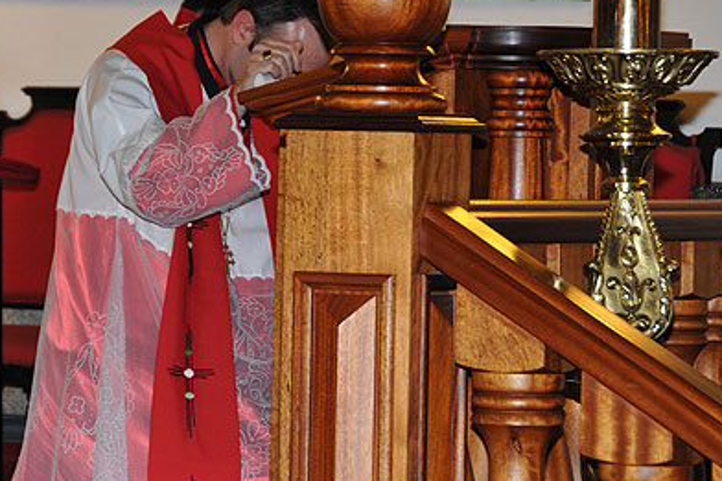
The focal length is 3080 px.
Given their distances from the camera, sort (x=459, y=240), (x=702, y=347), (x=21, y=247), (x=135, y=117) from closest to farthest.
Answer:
(x=459, y=240), (x=702, y=347), (x=135, y=117), (x=21, y=247)

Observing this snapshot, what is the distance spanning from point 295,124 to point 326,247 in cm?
13

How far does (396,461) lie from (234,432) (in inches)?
99.9

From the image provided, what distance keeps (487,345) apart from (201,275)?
2.62 meters

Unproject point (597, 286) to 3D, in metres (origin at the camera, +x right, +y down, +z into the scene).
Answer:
(0.25, 0.05, 3.30)

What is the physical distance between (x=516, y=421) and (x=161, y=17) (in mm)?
3360

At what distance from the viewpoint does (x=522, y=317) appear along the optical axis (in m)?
2.95

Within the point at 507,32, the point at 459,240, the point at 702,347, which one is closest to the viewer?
the point at 459,240

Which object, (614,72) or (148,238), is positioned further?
(148,238)

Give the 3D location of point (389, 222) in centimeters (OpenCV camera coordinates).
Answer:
(3, -2, 309)

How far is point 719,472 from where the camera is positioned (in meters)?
2.80

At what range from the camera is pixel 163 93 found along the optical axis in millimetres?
5770

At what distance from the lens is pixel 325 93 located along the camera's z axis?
10.4ft

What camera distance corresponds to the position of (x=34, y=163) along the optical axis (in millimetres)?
10925

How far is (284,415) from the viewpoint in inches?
127

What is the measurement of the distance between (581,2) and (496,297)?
7917 millimetres

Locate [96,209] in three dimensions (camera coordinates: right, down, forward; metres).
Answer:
(-0.49, -0.06, 5.73)

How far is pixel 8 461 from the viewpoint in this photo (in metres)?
10.2

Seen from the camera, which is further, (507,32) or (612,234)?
(507,32)

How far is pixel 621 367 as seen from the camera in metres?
2.84

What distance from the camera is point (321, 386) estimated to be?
10.4 ft

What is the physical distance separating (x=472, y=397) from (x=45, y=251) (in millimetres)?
7714

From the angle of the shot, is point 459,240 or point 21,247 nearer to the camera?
point 459,240
